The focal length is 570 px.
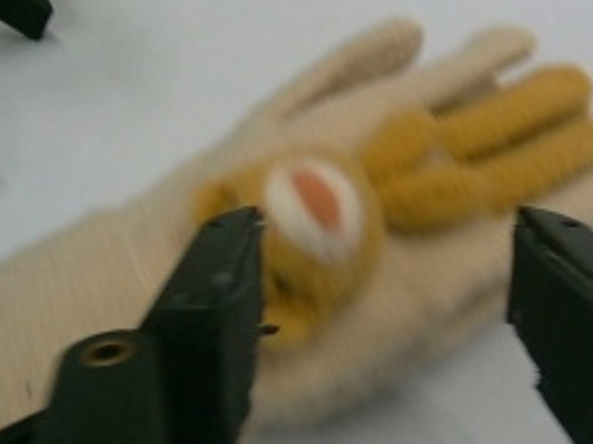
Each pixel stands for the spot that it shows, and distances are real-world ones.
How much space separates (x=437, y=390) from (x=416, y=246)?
40 millimetres

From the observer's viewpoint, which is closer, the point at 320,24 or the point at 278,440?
the point at 278,440

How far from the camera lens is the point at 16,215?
0.701 feet

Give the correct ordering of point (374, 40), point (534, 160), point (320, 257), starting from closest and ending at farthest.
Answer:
point (320, 257) → point (534, 160) → point (374, 40)

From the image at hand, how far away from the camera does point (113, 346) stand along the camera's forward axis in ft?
0.24

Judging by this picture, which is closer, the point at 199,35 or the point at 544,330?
the point at 544,330

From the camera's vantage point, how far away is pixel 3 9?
26.7cm

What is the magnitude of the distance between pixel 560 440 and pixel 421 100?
0.346ft

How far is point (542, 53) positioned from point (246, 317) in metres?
0.20

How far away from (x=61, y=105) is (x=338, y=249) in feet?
0.54

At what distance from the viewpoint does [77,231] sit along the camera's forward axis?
19.7 cm

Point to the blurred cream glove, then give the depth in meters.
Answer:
(309, 246), 0.136 meters

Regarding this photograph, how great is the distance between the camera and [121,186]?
0.710ft

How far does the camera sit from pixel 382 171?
6.36 inches

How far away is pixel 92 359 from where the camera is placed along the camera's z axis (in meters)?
0.07

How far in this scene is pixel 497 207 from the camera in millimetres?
160

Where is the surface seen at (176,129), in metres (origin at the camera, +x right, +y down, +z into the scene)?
(-0.047, -0.037, 0.231)

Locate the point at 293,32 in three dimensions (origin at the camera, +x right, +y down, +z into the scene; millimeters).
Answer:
(-1, -86, 258)
